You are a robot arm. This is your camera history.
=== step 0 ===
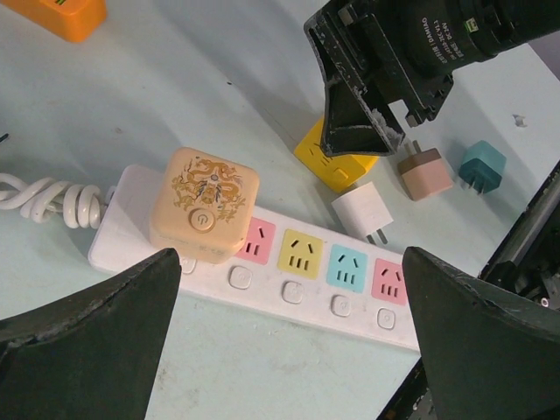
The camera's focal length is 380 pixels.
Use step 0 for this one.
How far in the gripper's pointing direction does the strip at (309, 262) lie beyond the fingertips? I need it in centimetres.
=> 7.7
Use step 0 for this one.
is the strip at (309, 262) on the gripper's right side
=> Yes
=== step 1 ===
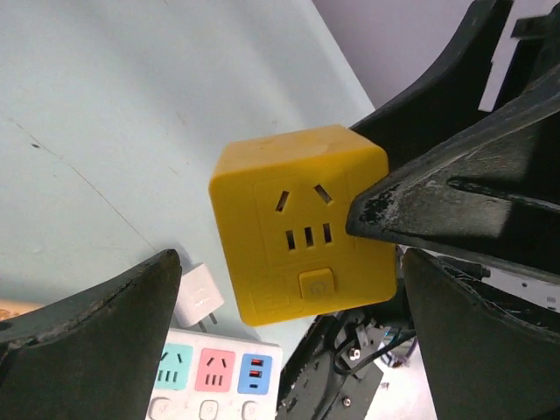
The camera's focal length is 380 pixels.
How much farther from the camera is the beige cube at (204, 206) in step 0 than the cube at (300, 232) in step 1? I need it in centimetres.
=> 9.6
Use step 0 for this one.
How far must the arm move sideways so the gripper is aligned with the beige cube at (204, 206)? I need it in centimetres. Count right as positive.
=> -5.2
